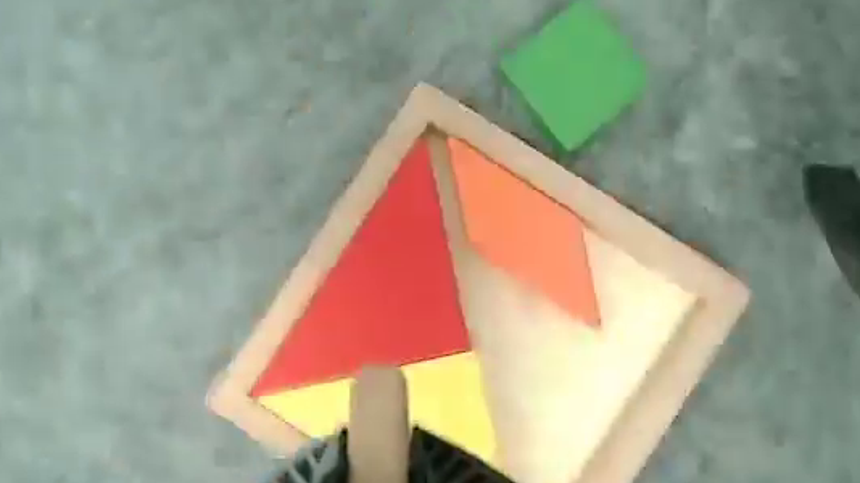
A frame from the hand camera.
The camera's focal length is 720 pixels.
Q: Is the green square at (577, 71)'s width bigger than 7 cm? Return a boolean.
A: False
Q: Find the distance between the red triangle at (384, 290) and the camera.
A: Around 23.0 cm.
